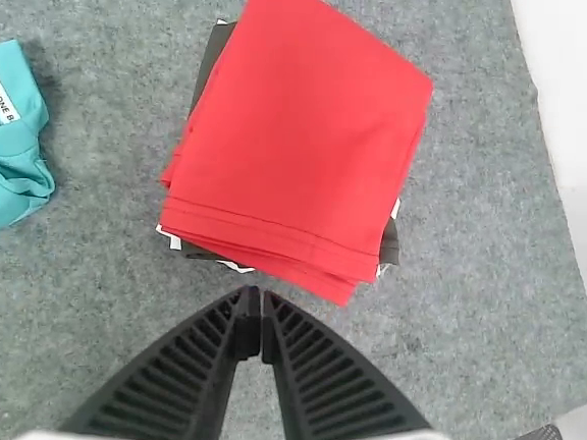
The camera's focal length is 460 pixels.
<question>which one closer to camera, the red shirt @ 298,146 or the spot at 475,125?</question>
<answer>red shirt @ 298,146</answer>
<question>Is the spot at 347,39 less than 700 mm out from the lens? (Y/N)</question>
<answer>Y</answer>
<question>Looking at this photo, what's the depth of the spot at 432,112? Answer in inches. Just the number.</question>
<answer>15.9</answer>
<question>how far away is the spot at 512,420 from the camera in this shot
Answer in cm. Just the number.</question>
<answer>38.9</answer>
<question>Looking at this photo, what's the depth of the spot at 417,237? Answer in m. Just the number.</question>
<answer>0.382</answer>
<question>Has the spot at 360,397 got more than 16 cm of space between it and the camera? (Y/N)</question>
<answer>N</answer>
